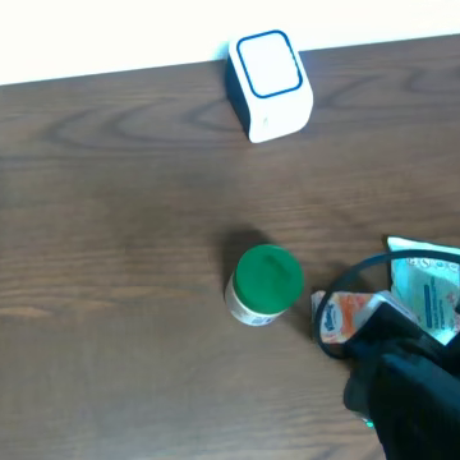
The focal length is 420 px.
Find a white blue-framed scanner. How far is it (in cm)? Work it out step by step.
Position in the image: (270, 91)
Opposite edges: (250, 34), (283, 134)
Span in the image = sqrt((283 - 250)^2 + (134 - 34)^2) = 105 px
Actual span: about 13.4 cm
Depth = focal length * actual span / span in the image = 420 * 13.4 / 105 = 53.6 cm
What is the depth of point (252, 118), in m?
0.53
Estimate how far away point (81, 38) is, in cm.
56.9
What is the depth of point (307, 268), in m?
0.50
